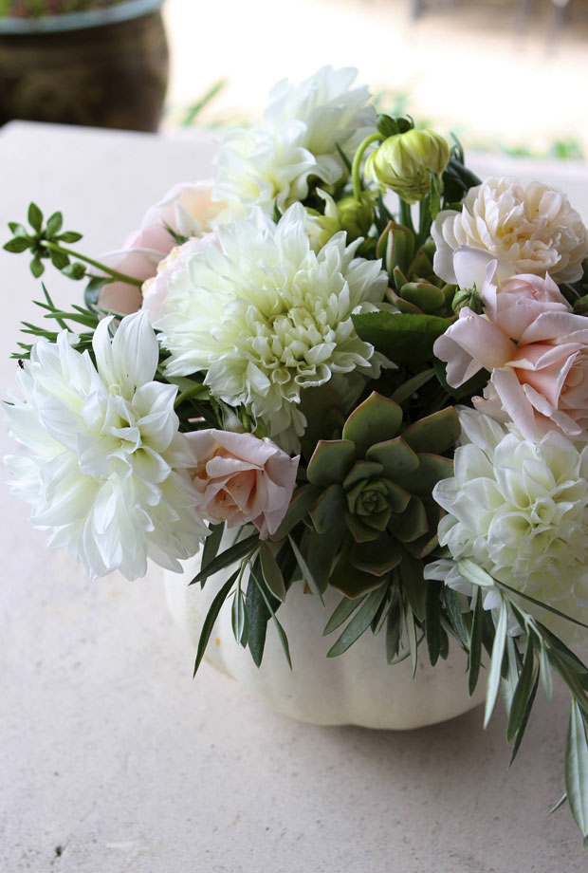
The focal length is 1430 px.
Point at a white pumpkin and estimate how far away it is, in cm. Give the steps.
Location: (321, 675)
Opposite edges: (171, 609), (464, 712)
Apparent span = sqrt((464 - 171)**2 + (712 - 609)**2) = 311 px
Physical span ~ 18.2 cm
Depth = focal length * physical span / apparent span = 1430 * 18.2 / 311 = 83.7 cm
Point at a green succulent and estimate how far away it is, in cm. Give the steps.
Location: (376, 494)
Opposite edges: (336, 587), (448, 407)
Apparent span = sqrt((448 - 336)**2 + (587 - 407)**2) = 212 px
Physical span ~ 11.3 cm
Depth = focal length * physical span / apparent span = 1430 * 11.3 / 212 = 76.2 cm
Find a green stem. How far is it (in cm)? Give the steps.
Location: (93, 264)
Opposite edges: (42, 240), (141, 284)
Apparent span = sqrt((141 - 42)**2 + (284 - 240)**2) = 108 px
Physical span ~ 6.7 cm
Depth = focal length * physical span / apparent span = 1430 * 6.7 / 108 = 88.7 cm
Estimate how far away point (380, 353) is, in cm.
77.3
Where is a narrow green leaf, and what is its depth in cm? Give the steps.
Location: (496, 662)
Opposite edges: (486, 727), (505, 602)
Apparent span = sqrt((505 - 486)**2 + (727 - 602)**2) = 126 px
Physical span ~ 6.2 cm
Depth = focal length * physical span / apparent span = 1430 * 6.2 / 126 = 70.4 cm
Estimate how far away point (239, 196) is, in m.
0.86
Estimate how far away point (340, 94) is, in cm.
85.0
